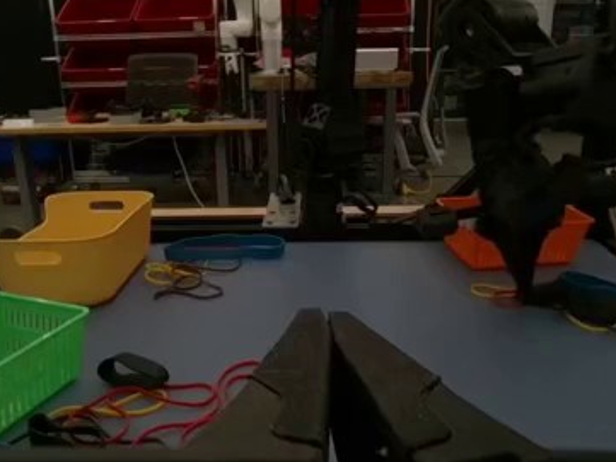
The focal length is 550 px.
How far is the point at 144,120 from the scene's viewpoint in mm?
2949

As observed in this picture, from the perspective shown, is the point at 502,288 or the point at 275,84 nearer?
the point at 502,288

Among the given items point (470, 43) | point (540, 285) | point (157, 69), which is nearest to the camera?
point (470, 43)

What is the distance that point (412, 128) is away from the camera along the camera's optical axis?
3.279m

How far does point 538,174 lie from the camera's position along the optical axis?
486 millimetres

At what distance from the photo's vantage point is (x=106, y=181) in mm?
3385

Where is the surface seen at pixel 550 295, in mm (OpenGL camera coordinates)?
(238, -64, -552)

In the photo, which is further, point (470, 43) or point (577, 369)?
point (470, 43)

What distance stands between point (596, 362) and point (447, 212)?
0.862 ft

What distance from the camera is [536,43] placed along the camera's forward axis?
50.9 centimetres

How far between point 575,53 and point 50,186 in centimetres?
364.8

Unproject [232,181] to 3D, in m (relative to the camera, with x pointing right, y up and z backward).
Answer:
(-0.462, 0.301, -3.368)

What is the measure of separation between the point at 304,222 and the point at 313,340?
27.00 inches

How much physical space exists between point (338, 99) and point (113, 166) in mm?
2937

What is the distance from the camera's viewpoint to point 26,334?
1.481 ft

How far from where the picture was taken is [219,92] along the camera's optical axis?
2965mm

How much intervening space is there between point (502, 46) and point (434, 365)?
281mm

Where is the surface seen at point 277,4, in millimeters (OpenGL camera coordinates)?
(-145, 1050, -2570)

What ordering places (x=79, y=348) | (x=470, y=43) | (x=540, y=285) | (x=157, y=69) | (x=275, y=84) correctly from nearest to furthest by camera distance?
1. (x=79, y=348)
2. (x=470, y=43)
3. (x=540, y=285)
4. (x=275, y=84)
5. (x=157, y=69)

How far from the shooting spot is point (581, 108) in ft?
1.480

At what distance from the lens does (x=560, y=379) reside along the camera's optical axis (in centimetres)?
43.6

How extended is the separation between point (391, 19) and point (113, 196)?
331.5cm
